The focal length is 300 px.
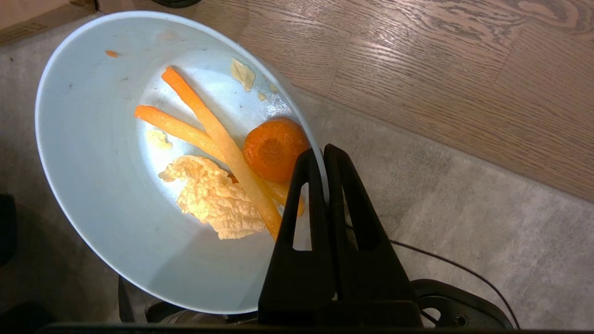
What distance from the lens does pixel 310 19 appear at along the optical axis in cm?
63.5

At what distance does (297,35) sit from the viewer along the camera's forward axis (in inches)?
25.47

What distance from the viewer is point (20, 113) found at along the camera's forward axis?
81.1 cm

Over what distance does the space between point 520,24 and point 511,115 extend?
6.96 inches

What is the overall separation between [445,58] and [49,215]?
114.2 cm

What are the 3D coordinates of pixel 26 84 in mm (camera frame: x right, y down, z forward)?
(-720, -221, 785)

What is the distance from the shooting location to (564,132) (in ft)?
2.006

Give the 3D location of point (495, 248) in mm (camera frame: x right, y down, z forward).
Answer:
(463, 188, 691)

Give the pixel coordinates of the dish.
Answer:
(116, 176)

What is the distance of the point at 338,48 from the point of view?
640 mm

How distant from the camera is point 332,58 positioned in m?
0.646

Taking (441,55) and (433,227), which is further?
(433,227)

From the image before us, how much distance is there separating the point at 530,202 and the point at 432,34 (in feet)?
1.401

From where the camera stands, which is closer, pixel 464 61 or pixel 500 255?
pixel 464 61

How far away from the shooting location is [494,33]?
58.8 centimetres

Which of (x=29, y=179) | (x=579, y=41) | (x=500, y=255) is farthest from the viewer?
(x=29, y=179)

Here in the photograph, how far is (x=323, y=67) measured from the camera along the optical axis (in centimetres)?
65.4

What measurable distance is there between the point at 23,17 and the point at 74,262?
0.679m
